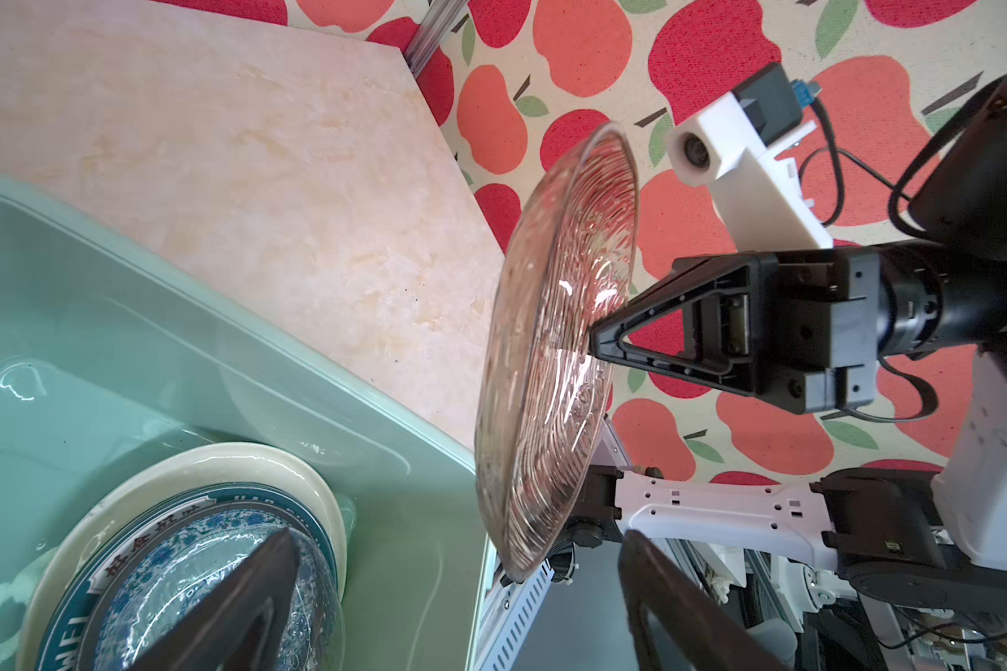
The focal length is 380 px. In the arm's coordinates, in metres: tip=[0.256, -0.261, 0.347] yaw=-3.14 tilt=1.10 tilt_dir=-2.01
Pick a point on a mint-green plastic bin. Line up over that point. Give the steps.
Mint-green plastic bin: at (94, 365)
Where the gripper would land: (218, 541)
Gap right in the image: about -0.109 m
Gap up in the image: about 0.111 m
Image right, in the arm's axes = (cos(yaw), sin(yaw)) = (cos(-3.14), sin(-3.14)) = (-1.000, -0.002)
Image up, in the arm's axes = (-sin(yaw), cos(yaw)) = (0.002, -1.000)
Move = gap right * image right + gap up * image up = -0.109 * (-1.000, -0.002) + 0.111 * (0.002, -1.000) = (0.109, -0.111) m
Goal = tip + move = (0.256, -0.261) + (0.109, -0.111) = (0.365, -0.372) m
Distance to move = sqrt(0.109^2 + (-0.111)^2) = 0.156 m
Lined up before moving (within 0.02 m)? 0.156 >= 0.02, so no
